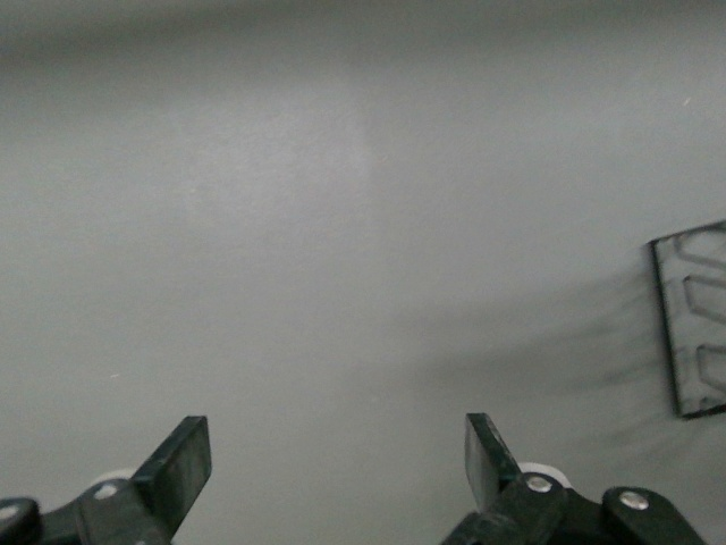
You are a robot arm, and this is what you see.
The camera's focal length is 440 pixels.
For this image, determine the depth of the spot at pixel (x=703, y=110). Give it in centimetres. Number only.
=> 49.4
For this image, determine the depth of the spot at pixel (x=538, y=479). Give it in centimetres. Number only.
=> 10.4
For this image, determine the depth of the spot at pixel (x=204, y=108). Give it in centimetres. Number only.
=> 50.4
